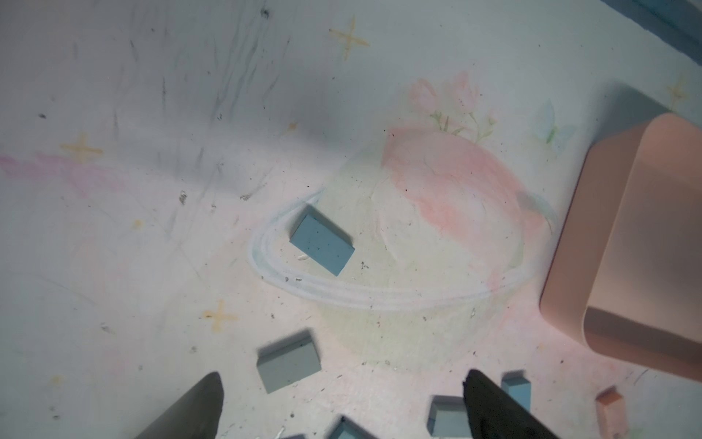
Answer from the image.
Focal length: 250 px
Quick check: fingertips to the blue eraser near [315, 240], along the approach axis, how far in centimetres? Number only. 10.0
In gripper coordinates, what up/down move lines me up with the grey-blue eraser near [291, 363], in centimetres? 8.0 down
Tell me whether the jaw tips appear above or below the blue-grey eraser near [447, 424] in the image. above
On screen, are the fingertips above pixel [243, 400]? yes
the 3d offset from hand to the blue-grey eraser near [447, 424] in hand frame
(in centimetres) 9.5 right, then 15.5 down, then 6.4 forward
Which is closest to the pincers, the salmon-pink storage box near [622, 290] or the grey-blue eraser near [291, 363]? grey-blue eraser
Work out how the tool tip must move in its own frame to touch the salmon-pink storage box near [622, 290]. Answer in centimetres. 28.6 right, then 7.1 down, then 13.7 forward
